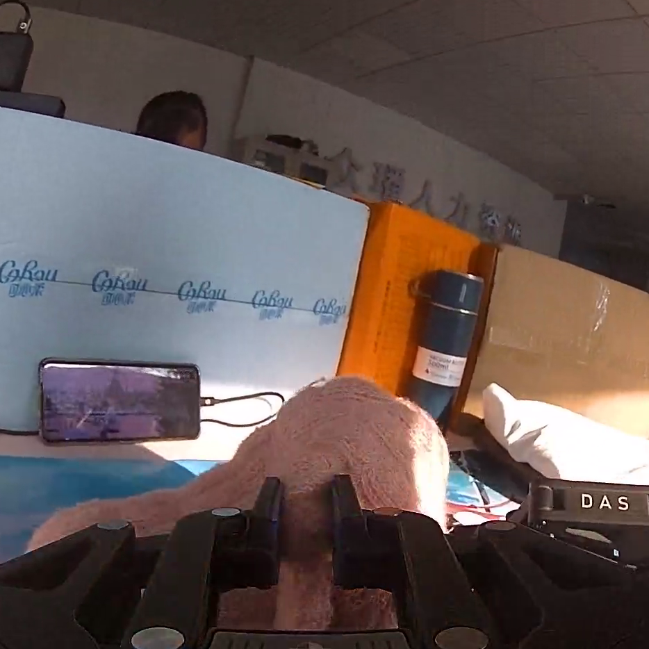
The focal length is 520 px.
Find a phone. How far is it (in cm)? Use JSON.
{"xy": [87, 399], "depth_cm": 42.1}
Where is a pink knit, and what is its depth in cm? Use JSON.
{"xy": [342, 424], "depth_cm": 15.8}
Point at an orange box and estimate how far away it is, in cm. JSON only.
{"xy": [408, 242], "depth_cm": 62.9}
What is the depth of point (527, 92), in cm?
330.4
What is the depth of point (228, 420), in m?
0.541
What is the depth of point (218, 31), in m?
3.387
